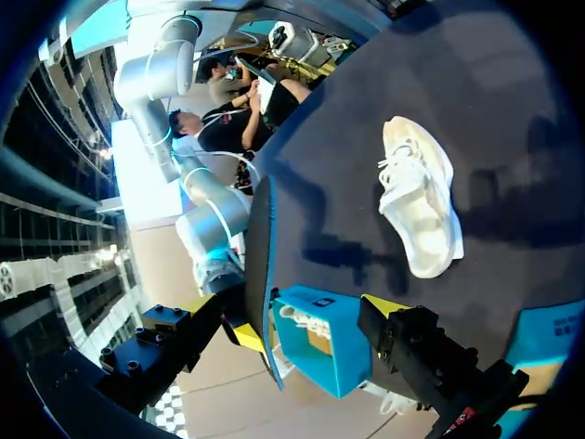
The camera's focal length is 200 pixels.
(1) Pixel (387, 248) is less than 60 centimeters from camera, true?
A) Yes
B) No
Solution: A)
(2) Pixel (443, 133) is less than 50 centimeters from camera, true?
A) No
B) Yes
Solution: B)
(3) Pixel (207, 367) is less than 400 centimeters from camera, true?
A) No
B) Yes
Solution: B)
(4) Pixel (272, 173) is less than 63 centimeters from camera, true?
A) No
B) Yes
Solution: A)
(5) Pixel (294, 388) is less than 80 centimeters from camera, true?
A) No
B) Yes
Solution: A)
